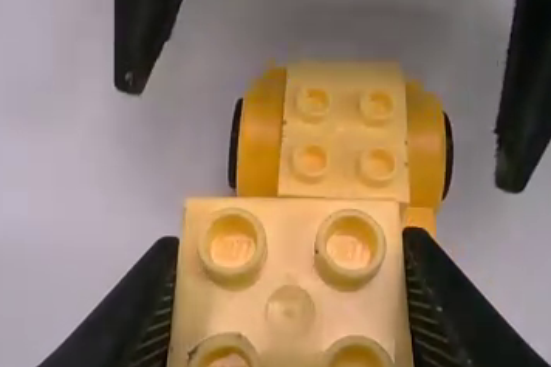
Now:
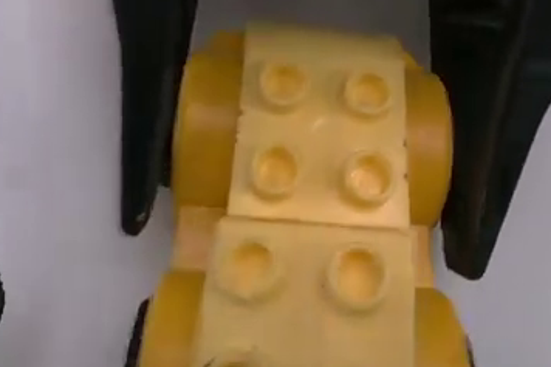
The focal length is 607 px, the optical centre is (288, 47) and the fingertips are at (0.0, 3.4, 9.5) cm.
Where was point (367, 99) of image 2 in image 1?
[377, 111]
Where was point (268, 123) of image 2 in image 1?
[305, 129]
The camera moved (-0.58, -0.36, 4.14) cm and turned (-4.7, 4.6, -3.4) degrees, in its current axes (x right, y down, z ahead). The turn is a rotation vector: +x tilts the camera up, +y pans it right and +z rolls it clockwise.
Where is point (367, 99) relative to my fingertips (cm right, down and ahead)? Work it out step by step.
Same point in image 1: (377, 111)
Lens distortion: small
With the camera's turn undone = (377, 111) rotated by (4.7, -4.6, 3.4) degrees = (325, 64)
Disparity in x = 325 − 367 = -42 px
Pixels from centre = 325 − 288 = 37 px
Depth = (focal length × move right − pixels from centre × move ahead) ÷ disparity = (607 × (-0.58) − 37 × 4.14) ÷ (-42) = (-352.06 − 153.18) ÷ (-42) = -505.24 ÷ (-42) = 12.0 cm
Right of the camera = (x − centre x) × depth ÷ focal length = (367 − 288) × 12.0 ÷ 607 = 1.6 cm
Down from the camera = (y − centre y) × depth ÷ focal length = (99 − 47) × 12.0 ÷ 607 = 1.0 cm
Offset = (right, down, depth) − fingertips = (1.6, 1.0, 12.0) − (0.0, 3.4, 9.5) = (1.6, -2.4, 2.5) cm
Between the fingers? no
